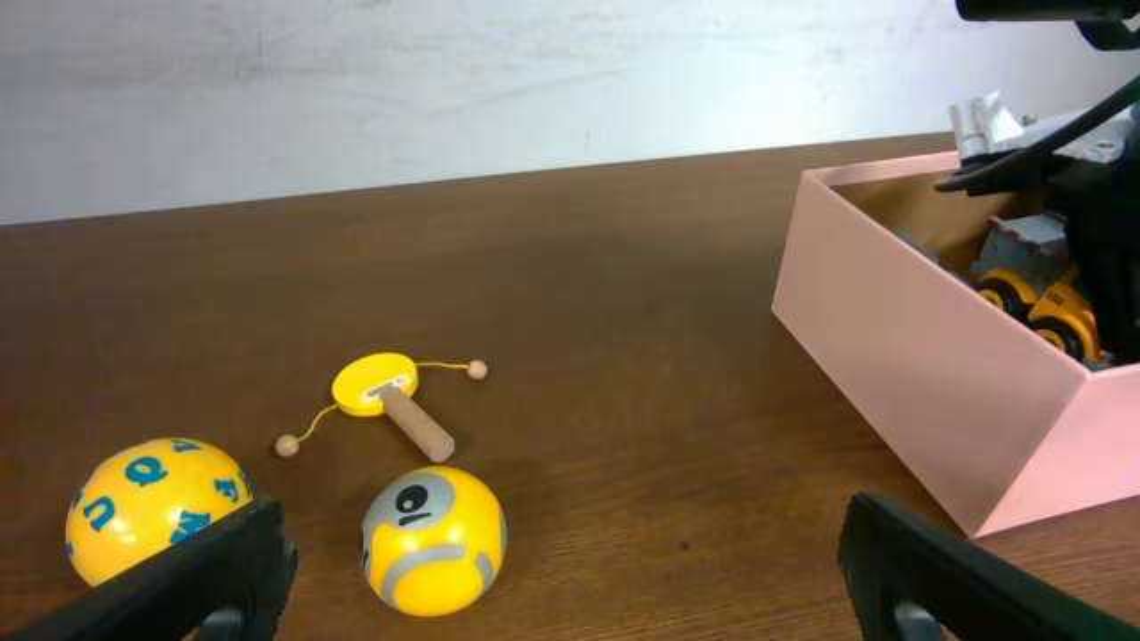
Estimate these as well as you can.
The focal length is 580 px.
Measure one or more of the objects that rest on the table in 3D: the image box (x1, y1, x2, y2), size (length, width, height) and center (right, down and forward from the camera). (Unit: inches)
yellow ball: [362, 467, 508, 616], [2.0, 1.6, 2.3], [-2.0, 3.7, 9.1] in

